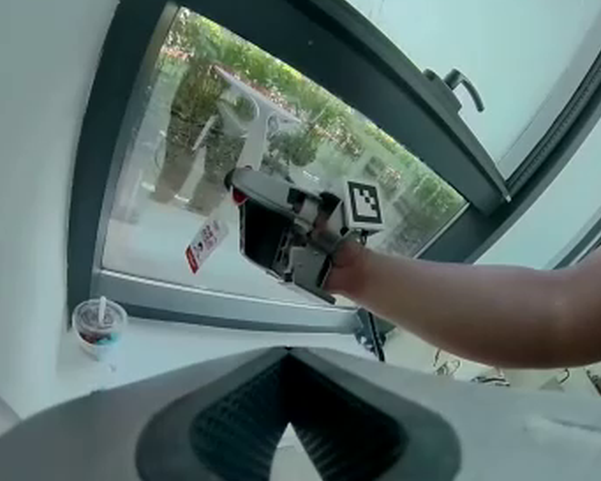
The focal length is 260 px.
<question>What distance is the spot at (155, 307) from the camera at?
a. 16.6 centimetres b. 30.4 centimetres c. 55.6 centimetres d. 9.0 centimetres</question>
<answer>c.</answer>
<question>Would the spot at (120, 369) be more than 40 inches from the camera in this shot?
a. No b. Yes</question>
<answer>a.</answer>
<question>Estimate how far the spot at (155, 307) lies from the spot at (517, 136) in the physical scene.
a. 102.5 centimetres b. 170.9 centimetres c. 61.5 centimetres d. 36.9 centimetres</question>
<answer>a.</answer>
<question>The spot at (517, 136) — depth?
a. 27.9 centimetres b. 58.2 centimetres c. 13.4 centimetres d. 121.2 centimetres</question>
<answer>b.</answer>
